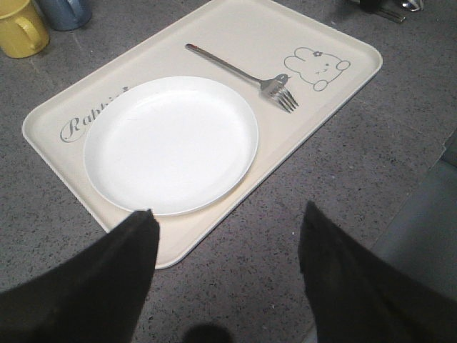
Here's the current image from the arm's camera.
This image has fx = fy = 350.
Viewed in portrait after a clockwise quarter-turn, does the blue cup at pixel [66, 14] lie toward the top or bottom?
Top
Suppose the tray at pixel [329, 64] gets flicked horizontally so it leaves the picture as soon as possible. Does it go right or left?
Right
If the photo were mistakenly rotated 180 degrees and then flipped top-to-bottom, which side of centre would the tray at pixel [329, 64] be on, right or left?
Left
